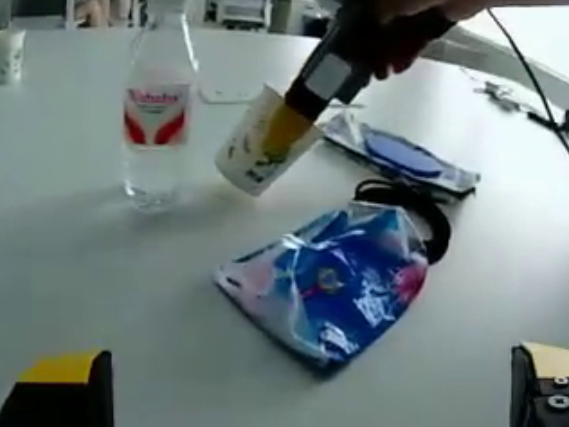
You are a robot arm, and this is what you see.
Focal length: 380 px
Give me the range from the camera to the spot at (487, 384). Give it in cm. ~21.7 centimeters.
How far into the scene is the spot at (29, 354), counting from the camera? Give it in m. ~0.175 meters.
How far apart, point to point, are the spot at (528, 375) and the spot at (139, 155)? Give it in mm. ~271 millimeters.
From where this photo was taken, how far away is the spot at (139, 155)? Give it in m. ~0.269 meters.
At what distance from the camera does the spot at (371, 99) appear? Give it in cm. ~69.3 centimeters.
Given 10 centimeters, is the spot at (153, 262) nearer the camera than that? No.
